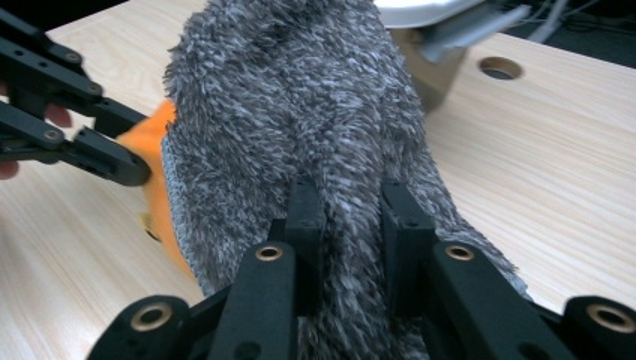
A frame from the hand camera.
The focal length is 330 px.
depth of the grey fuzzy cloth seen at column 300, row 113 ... 10 centimetres
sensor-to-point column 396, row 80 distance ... 11 centimetres
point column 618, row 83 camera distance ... 35 centimetres
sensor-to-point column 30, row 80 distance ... 17 centimetres
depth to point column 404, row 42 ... 22 centimetres
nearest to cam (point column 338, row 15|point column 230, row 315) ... point column 230, row 315
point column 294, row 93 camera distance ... 10 centimetres
